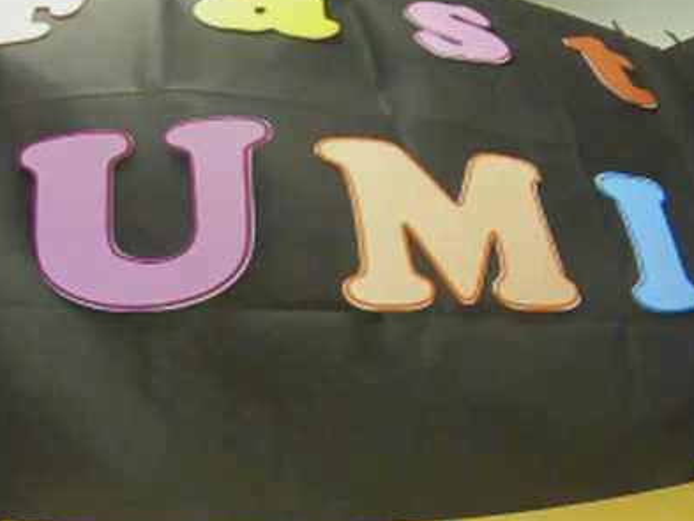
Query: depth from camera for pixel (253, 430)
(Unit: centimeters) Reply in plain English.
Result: Pixel (253, 430) has a depth from the camera of 62.8 centimeters.
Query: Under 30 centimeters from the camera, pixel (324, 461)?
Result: no
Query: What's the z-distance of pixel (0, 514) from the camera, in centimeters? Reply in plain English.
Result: The camera sees pixel (0, 514) at a depth of 51.6 centimeters.
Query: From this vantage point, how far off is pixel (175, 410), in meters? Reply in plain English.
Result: Seen from the camera, pixel (175, 410) lies at a depth of 0.608 meters.
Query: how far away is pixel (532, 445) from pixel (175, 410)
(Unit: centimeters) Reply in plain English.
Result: The distance of pixel (175, 410) from pixel (532, 445) is about 49.0 centimeters.
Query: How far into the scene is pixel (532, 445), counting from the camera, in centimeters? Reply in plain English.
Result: In camera coordinates, pixel (532, 445) has a depth of 72.6 centimeters.
